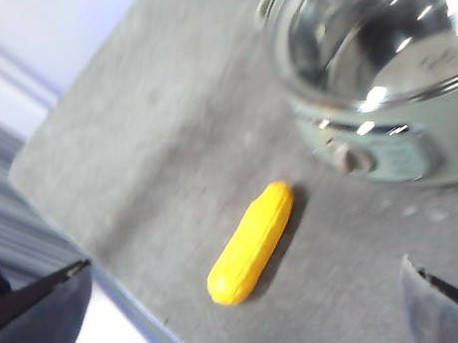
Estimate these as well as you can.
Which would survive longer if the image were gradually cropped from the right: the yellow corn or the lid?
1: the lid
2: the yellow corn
2
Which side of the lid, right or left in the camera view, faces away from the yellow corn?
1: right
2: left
1
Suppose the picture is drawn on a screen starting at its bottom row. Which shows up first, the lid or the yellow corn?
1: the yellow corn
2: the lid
1
